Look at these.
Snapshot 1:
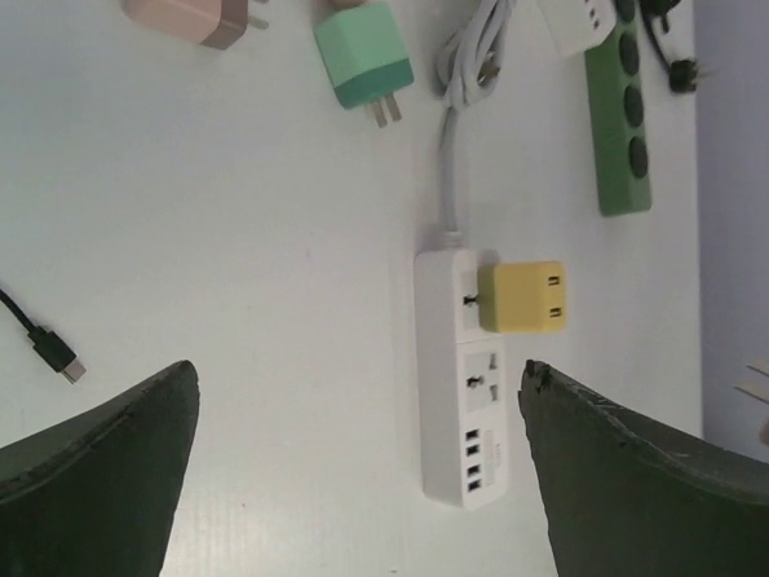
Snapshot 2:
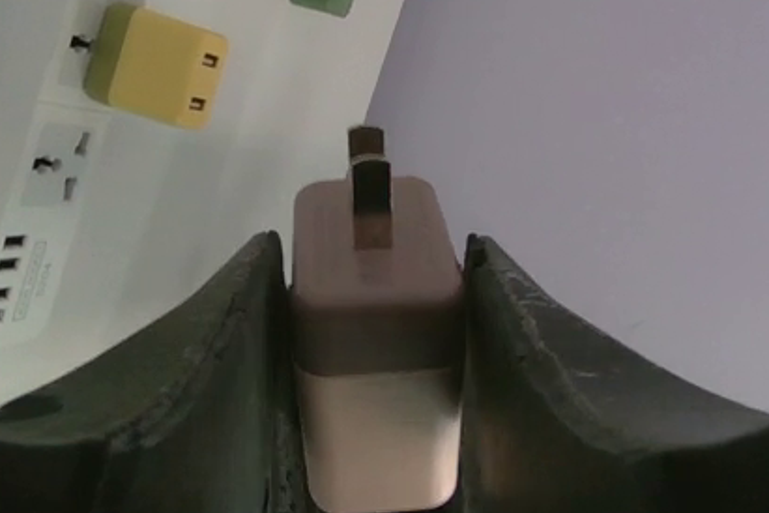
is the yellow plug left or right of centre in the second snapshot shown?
left
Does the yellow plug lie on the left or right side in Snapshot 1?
right
